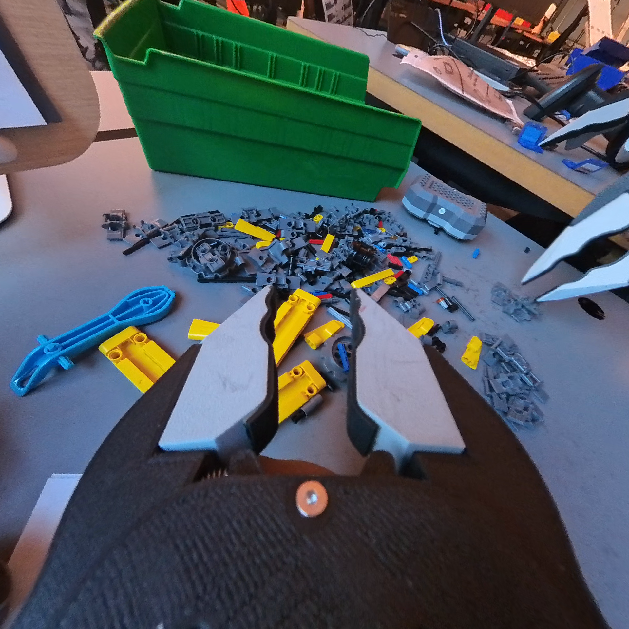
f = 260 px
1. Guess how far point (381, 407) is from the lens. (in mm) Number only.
71
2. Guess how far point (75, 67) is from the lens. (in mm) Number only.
173
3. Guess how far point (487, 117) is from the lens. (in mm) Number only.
430
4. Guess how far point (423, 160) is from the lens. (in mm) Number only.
486
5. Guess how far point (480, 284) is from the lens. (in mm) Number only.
308
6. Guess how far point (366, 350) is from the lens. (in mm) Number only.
91
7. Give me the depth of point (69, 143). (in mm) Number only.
181
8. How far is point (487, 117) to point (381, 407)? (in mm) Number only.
565
